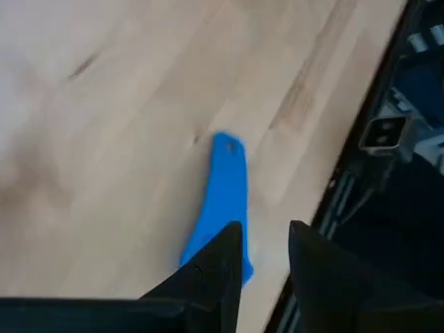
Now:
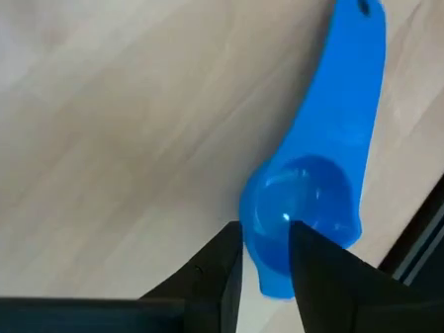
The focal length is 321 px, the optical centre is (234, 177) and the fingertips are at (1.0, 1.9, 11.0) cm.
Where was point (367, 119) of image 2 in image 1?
[239, 208]
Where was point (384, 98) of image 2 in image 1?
[252, 192]
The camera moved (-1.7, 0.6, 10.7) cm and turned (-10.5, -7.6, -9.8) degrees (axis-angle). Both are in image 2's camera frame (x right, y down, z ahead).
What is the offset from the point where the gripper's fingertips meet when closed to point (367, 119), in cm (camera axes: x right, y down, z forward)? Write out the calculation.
In image 1: (239, 208)
Lens distortion: small
With the camera's turn undone = (239, 208) rotated by (10.5, 7.6, 9.8) degrees = (281, 153)
Shift in x = 281 - 367 = -86 px
Pixels from centre = 281 - 234 = 47 px
Depth = (focal length * move right - pixels from centre * move ahead) / shift = (321 * (-1.7) - 47 * 10.7) / (-86) = (-545.7 - 502.9) / (-86) = -1048.6 / (-86) = 12.2 cm
Right of the camera = (x - centre x) * depth / focal length = (367 - 234) * 12.2 / 321 = 5.1 cm
Down from the camera = (y - centre y) * depth / focal length = (119 - 177) * 12.2 / 321 = -2.2 cm
Offset = (right, down, depth) - fingertips = (5.1, -2.2, 12.2) - (1.0, 1.9, 11.0) = (4.1, -4.1, 1.2) cm
Would the fingertips close on that exact spot? no
